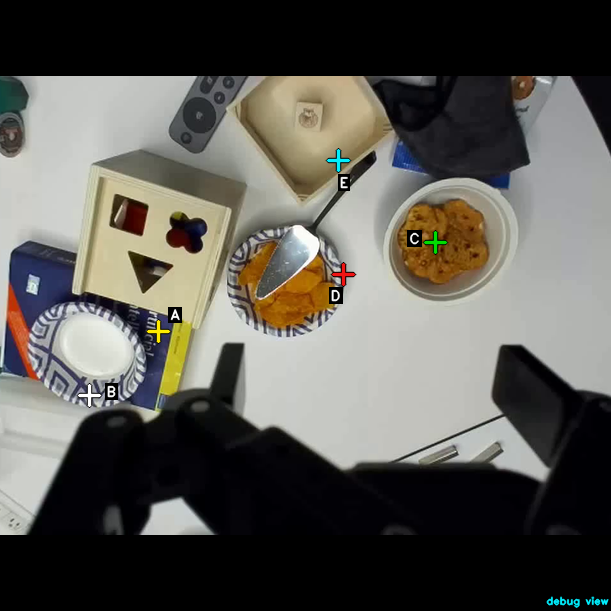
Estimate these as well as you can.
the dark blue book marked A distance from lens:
60.3 centimetres
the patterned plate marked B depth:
62.2 centimetres
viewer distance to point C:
57.3 centimetres
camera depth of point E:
57.0 centimetres
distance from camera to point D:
63.0 centimetres
